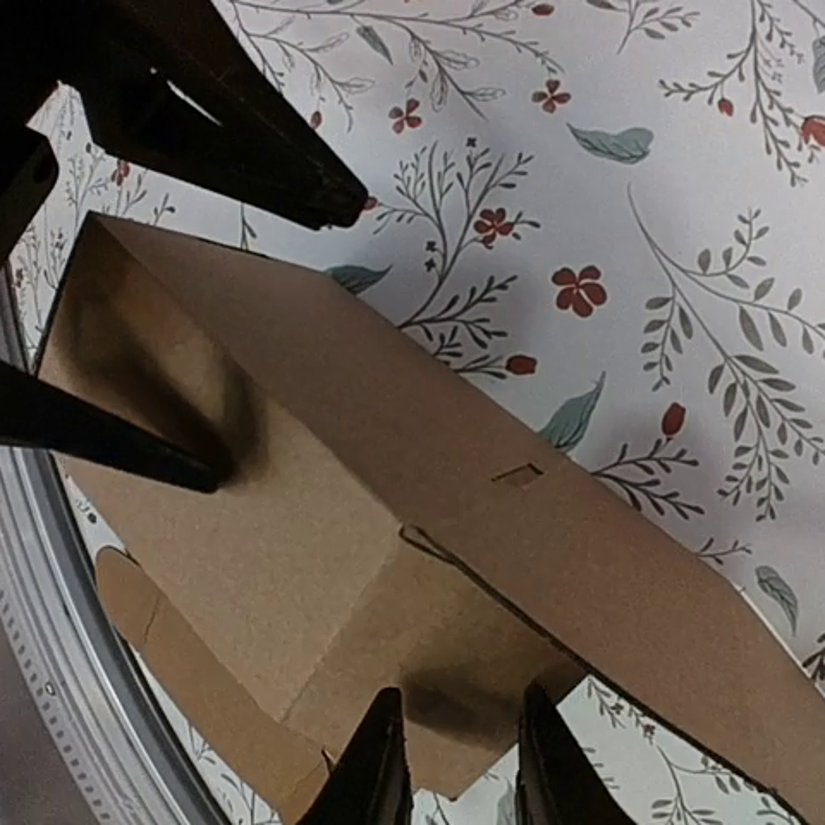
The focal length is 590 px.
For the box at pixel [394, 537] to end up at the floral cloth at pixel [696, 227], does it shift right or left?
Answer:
right
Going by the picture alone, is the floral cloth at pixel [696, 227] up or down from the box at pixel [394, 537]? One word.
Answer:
up
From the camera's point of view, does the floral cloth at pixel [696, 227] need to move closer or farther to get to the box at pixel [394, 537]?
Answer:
closer
